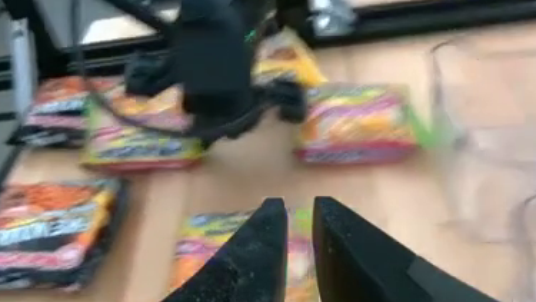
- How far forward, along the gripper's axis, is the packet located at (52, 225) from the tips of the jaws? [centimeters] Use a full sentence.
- Along the tool axis, the packet located at (52, 225) sits beyond the tool tip by 27.9 cm.
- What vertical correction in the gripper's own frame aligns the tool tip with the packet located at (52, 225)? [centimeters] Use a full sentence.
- The up/down move of the end effector in its own frame that lines it up with the packet located at (52, 225) is 17.4 cm down.
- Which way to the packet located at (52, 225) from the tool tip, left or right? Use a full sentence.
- To grasp the packet located at (52, 225), the jaws have to slide left.
